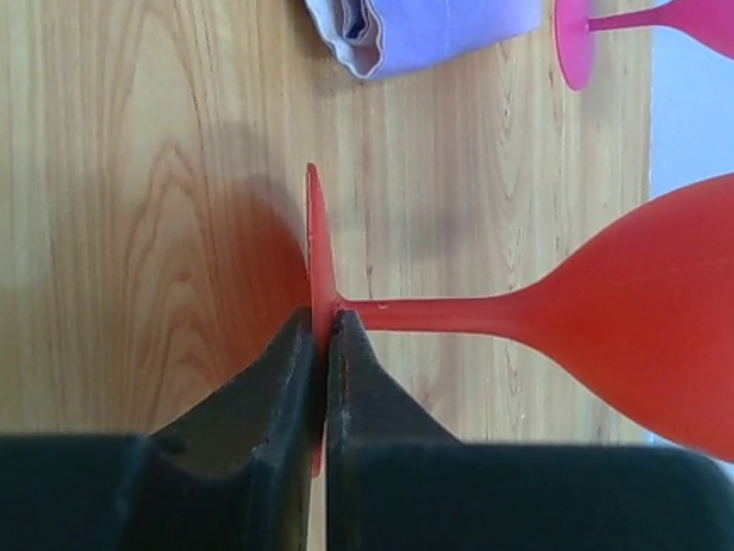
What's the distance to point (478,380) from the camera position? ~0.307 m
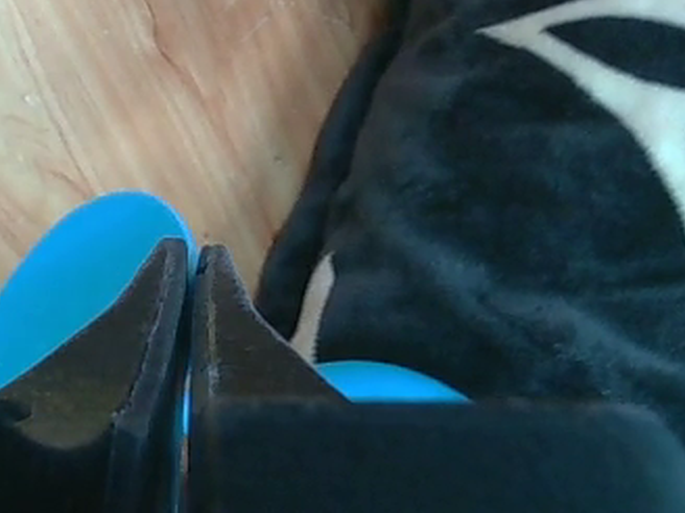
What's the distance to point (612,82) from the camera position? ~0.294 m
